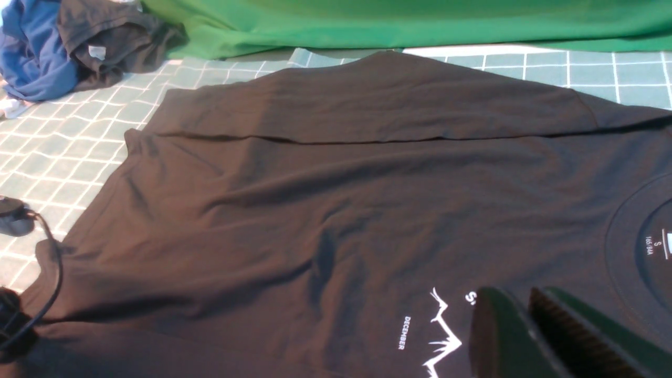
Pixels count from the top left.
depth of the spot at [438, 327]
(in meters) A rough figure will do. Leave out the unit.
0.39
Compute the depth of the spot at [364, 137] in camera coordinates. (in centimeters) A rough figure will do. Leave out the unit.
56
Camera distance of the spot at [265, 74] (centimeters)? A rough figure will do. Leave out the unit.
71
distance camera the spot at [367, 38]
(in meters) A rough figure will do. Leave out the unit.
0.69
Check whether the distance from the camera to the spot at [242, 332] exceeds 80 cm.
nope
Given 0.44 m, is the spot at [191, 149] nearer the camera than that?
nope
